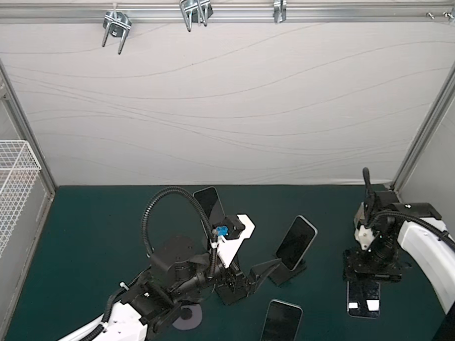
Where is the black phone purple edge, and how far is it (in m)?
(299, 232), 0.940 m
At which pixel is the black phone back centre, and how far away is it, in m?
(207, 201), 1.020 m
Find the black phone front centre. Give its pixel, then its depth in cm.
(282, 330), 79.3 cm
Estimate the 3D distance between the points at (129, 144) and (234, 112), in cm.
34.7
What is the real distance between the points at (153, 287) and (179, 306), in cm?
5.9
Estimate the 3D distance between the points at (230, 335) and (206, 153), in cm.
56.8
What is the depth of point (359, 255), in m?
0.805
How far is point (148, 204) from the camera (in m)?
0.508
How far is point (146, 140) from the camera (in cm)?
112.5
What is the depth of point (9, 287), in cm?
102.8
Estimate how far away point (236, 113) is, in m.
1.039
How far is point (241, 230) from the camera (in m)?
0.585
